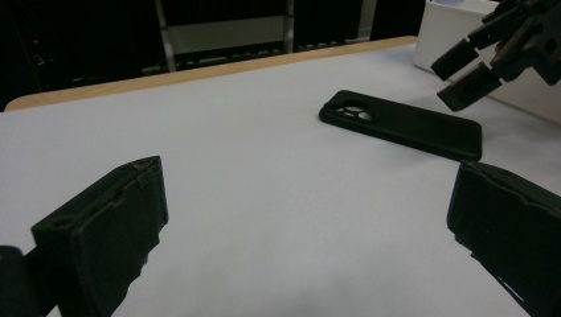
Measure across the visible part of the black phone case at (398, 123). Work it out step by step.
True size ≈ 16.1 cm
Edge pixels: (324, 105), (480, 144)
Apparent size = √((480 - 324)² + (144 - 105)²) = 161 px
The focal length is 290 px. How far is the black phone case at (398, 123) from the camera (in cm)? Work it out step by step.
Distance from the camera = focal length × true size / apparent size = 290 × 16.1 / 161 = 29.0 cm
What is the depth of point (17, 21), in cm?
144.2
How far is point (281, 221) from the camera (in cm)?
21.0
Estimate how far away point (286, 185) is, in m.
0.239
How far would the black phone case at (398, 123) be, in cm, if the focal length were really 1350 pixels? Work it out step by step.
Distance from the camera = focal length × true size / apparent size = 1350 × 16.1 / 161 = 135.0 cm
